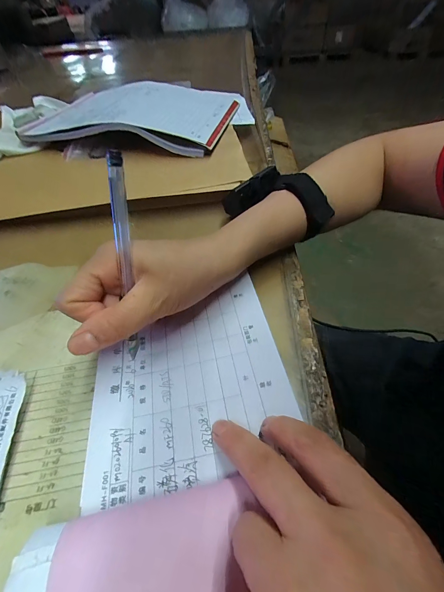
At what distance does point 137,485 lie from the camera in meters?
0.154

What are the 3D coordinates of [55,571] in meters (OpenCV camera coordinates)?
(-0.069, 0.115, 0.116)

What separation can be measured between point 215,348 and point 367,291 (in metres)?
1.287

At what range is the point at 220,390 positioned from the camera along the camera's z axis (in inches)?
7.38

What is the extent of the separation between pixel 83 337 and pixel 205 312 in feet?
0.307

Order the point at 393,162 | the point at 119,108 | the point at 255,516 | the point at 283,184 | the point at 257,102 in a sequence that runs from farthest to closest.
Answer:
the point at 257,102, the point at 119,108, the point at 393,162, the point at 283,184, the point at 255,516

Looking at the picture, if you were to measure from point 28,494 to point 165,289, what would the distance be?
140mm

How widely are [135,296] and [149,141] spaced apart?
0.932 ft

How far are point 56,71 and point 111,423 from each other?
53.39 inches

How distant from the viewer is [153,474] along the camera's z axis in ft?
0.516

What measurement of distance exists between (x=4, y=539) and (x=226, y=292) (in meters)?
0.199

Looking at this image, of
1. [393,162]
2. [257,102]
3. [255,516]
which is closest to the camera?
[255,516]

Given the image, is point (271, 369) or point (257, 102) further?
point (257, 102)

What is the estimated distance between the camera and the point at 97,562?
0.121 meters

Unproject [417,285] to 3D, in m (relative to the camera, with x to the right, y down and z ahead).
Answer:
(0.874, -0.049, 1.244)

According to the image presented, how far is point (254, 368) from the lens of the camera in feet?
0.637

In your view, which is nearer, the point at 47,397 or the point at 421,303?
the point at 47,397

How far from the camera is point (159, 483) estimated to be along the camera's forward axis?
15.4 centimetres

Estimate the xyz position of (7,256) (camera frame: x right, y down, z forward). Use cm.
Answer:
(-24.5, -4.6, 31.9)

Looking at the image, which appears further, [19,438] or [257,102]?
[257,102]

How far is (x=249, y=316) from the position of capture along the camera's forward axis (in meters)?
0.220

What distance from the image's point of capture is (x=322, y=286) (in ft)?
4.324

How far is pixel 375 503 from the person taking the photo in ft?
0.314
